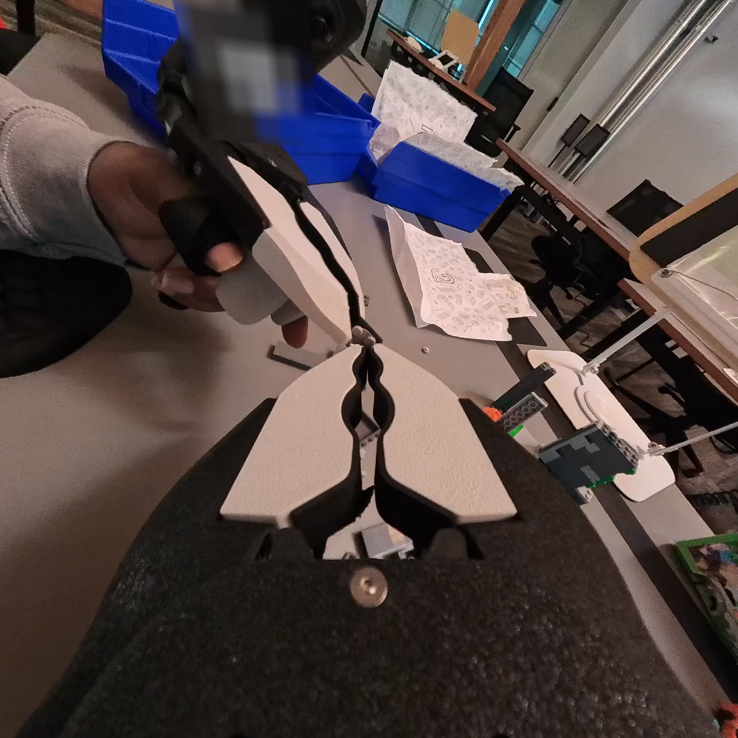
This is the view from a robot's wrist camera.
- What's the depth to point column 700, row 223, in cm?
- 36.8 cm.
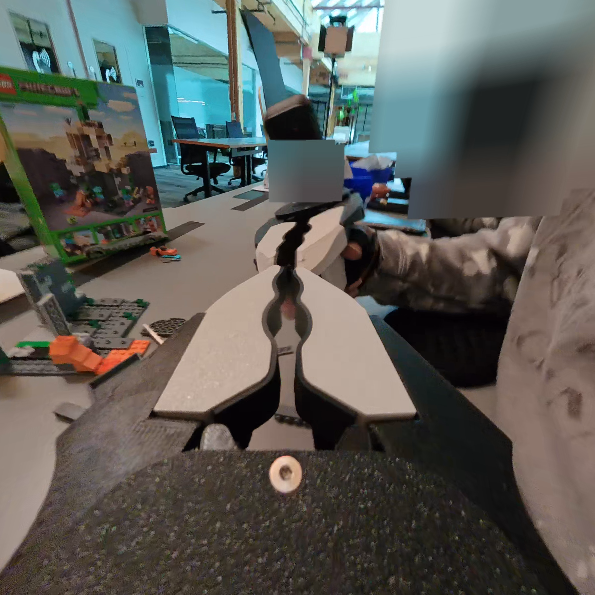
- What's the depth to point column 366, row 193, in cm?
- 103.9 cm.
